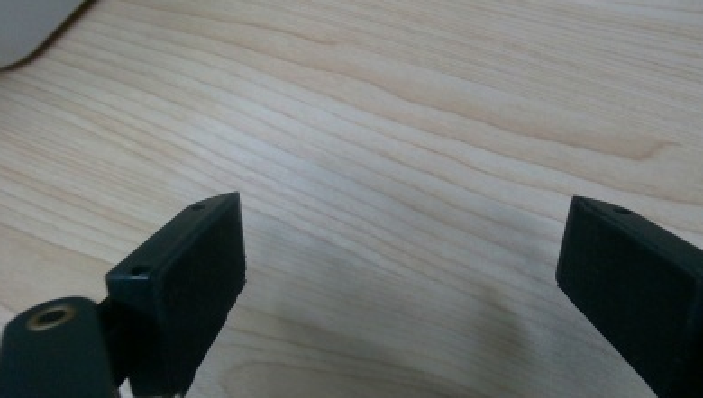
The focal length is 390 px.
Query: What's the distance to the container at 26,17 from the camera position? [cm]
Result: Approx. 15.8 centimeters
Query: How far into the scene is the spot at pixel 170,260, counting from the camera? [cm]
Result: Approx. 6.6 centimeters
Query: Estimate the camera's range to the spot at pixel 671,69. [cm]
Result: Approx. 15.7 centimeters
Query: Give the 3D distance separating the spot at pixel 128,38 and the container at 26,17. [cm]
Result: Approx. 3.5 centimeters
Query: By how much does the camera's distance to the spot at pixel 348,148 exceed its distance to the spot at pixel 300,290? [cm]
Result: Approx. 2.4 centimeters
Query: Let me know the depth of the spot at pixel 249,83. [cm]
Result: Approx. 15.9 centimeters
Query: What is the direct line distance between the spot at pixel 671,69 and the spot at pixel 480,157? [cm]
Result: Approx. 9.6 centimeters
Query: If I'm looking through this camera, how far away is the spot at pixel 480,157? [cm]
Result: Approx. 13.8 centimeters
